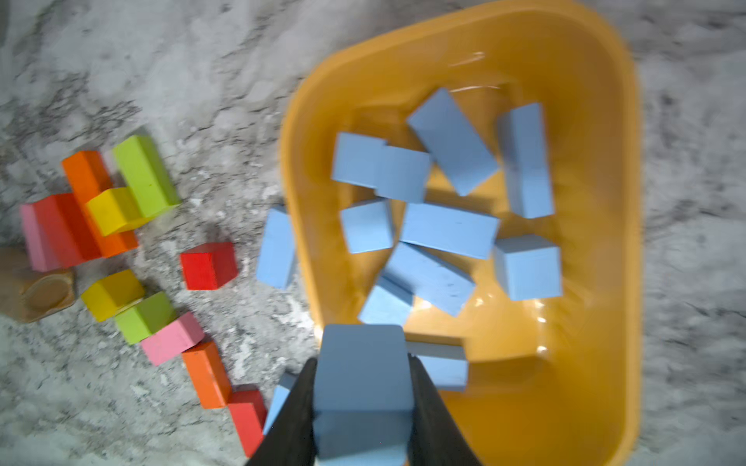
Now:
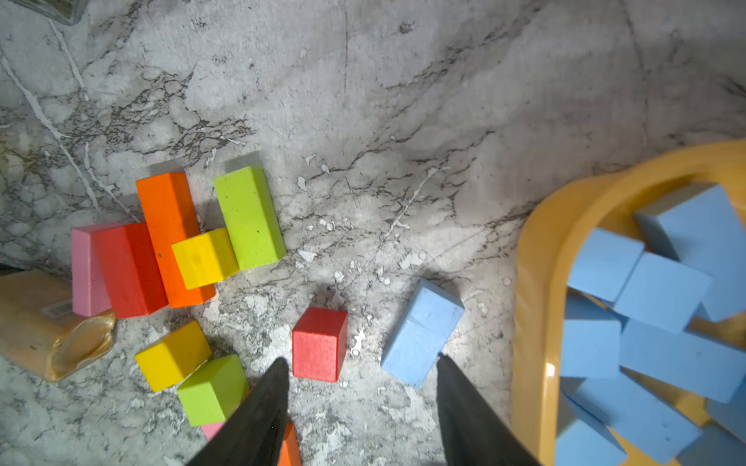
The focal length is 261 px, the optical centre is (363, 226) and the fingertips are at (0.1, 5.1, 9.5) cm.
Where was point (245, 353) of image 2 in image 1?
[169, 289]
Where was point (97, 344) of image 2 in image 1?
[61, 298]
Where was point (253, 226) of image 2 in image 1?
[146, 181]
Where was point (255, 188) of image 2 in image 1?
[142, 150]
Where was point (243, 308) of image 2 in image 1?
[161, 252]
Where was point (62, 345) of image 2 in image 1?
[25, 293]
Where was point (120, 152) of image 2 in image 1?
[52, 143]
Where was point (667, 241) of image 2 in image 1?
[418, 138]
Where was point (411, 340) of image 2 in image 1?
[270, 252]
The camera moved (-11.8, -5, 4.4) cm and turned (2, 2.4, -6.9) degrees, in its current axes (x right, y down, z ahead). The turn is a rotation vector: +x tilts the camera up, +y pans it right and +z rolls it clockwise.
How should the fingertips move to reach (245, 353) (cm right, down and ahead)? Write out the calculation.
Same point in image 1: (169, 289)
Lens distortion: small
Without the rotation = (169, 289) rotated by (-2, -2.4, 6.9) degrees = (143, 275)
Disparity in x = 143 - 245 = -102 px
Pixels from centre = 143 - 363 = -220 px
Depth = (focal length · move right - pixels from centre · move ahead) / disparity = (261 · (-11.8) - (-220) · 4.4) / (-102) = (-3079.8 - (-968)) / (-102) = -2111.8 / (-102) = 20.7 cm
Right of the camera ≈ -9.4 cm
Down from the camera ≈ 9.4 cm
Offset = (right, down, depth) - fingertips = (-9.4, 9.4, 20.7) - (0.1, 5.1, 9.5) = (-9.5, 4.3, 11.2) cm
Would the fingertips close on that exact spot? no
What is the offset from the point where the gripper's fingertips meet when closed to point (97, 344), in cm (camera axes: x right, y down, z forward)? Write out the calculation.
Same point in image 1: (61, 298)
Lens distortion: small
Without the rotation = (61, 298) rotated by (-2, -2.4, 6.9) degrees = (24, 272)
Disparity in x = 24 - 97 = -73 px
Pixels from centre = 24 - 363 = -339 px
Depth = (focal length · move right - pixels from centre · move ahead) / disparity = (261 · (-11.8) - (-339) · 4.4) / (-73) = (-3079.8 - (-1491.6)) / (-73) = -1588.2 / (-73) = 21.8 cm
Right of the camera ≈ -22.3 cm
Down from the camera ≈ 9.3 cm
Offset = (right, down, depth) - fingertips = (-22.3, 9.3, 21.8) - (0.1, 5.1, 9.5) = (-22.4, 4.2, 12.3) cm
Would the fingertips close on that exact spot? no
